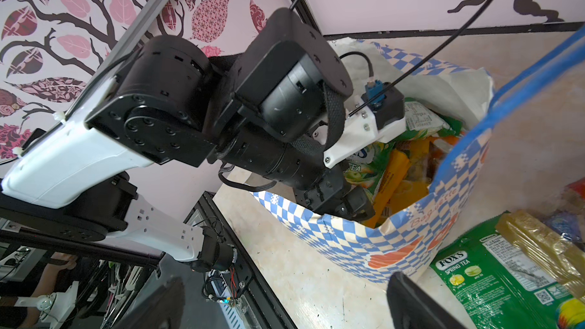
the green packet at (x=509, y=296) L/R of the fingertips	right
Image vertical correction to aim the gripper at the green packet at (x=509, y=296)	down
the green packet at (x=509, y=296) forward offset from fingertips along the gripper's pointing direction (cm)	11.1
